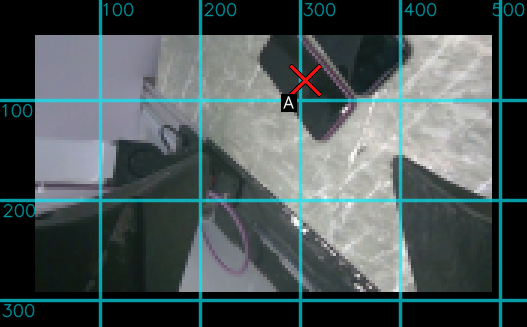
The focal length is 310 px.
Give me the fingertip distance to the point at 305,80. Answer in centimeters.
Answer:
22.0 centimeters
